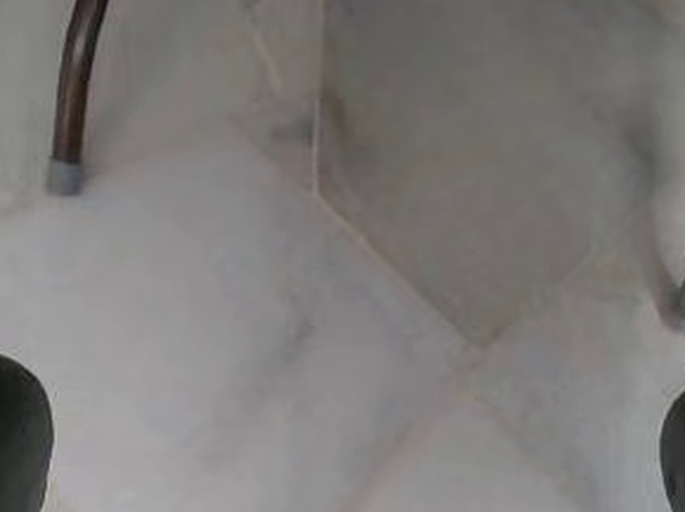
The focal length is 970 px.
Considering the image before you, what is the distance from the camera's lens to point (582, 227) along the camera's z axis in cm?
71.3

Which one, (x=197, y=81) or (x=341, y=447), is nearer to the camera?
(x=341, y=447)

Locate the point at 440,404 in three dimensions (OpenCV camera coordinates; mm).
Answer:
(66, 103, 659)

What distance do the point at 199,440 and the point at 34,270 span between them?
0.171 metres

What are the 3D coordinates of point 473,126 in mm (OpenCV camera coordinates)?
(96, -94, 737)

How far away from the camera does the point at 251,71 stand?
0.741 metres

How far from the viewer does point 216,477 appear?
63.3cm

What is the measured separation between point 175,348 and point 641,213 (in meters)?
0.351

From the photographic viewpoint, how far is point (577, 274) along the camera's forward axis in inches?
27.54

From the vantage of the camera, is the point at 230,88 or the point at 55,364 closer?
the point at 55,364

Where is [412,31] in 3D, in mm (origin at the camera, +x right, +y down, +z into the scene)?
(52, -169, 764)

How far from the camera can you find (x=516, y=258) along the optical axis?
70.1 cm

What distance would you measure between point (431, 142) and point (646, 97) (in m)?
0.170

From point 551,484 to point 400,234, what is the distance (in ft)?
0.670

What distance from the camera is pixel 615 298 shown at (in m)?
0.696

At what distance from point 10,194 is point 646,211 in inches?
18.20

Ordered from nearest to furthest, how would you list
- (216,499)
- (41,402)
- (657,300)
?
(41,402) → (216,499) → (657,300)

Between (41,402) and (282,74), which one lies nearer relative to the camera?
(41,402)

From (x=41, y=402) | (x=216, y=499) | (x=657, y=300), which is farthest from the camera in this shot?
(x=657, y=300)

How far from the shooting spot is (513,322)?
2.243 ft

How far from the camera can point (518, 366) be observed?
67.3 cm

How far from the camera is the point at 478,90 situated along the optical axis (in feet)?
2.456

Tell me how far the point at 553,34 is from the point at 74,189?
0.383 metres
